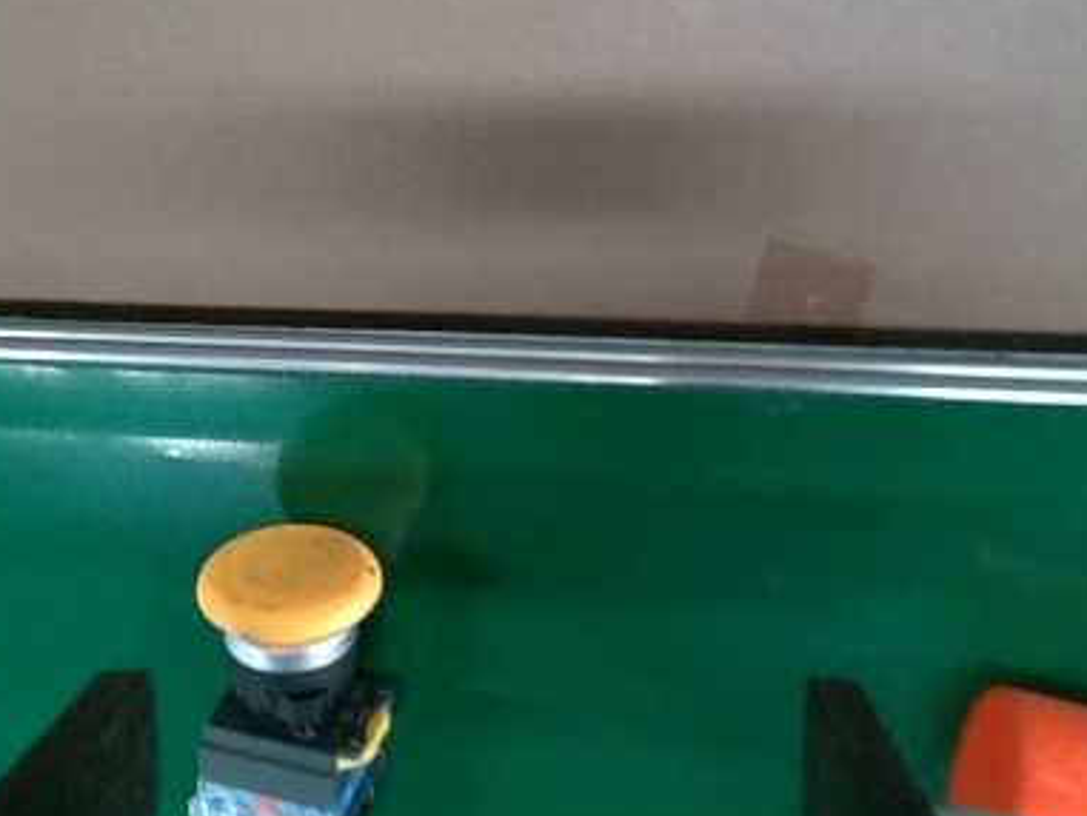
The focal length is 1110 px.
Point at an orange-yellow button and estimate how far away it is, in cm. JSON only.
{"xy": [292, 586], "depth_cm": 24.1}
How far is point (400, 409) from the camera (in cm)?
24.1
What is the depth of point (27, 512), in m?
0.266
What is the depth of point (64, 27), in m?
0.302
